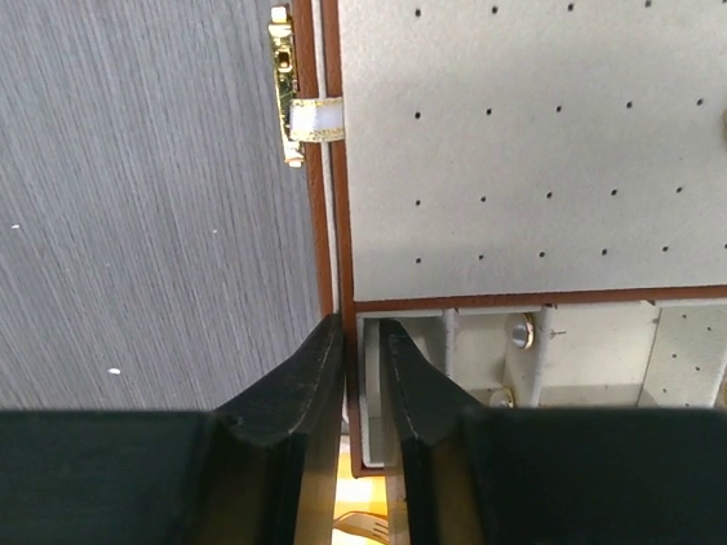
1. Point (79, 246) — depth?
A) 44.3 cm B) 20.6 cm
B)
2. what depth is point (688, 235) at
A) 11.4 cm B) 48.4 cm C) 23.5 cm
A)
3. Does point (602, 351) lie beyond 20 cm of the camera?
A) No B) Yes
A)
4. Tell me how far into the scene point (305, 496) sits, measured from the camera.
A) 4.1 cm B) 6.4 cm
B)
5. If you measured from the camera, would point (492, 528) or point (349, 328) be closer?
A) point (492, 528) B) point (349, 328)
A)
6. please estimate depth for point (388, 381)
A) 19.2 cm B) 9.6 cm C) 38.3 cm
B)
